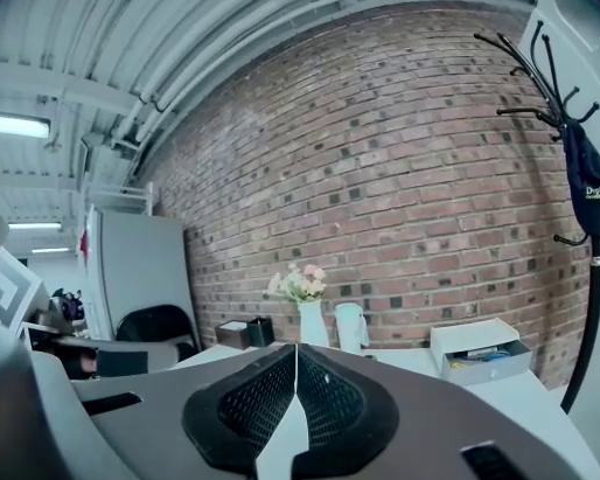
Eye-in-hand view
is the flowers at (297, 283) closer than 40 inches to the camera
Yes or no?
yes
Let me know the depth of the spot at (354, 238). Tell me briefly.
It's roughly 25.0 inches from the lens.
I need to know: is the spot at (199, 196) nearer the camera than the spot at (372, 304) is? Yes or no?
no
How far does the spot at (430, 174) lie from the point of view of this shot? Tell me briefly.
I'd say 20.8 inches.
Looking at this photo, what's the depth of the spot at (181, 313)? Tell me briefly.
Estimated at 32.9 inches.
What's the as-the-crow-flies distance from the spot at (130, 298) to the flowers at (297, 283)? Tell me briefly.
Around 34.1 inches.
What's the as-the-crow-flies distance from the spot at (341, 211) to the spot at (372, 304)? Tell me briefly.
Best guess: 14.2 inches.
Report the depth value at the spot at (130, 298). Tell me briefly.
25.0 inches, roughly.
